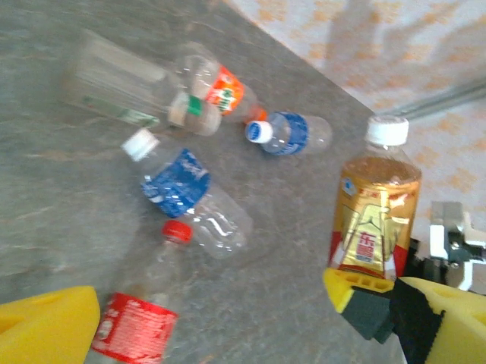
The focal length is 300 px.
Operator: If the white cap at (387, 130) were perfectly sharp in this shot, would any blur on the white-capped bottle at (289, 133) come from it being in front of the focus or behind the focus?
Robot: Behind the focus
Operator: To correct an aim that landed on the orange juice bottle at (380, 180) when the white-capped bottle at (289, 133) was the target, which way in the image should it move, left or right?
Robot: Left
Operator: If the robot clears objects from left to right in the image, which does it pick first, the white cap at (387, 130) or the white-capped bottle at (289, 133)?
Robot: The white-capped bottle
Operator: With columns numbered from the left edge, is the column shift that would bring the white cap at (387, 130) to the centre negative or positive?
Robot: Negative
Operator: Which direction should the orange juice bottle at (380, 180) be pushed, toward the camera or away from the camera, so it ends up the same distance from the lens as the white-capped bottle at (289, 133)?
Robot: Away from the camera
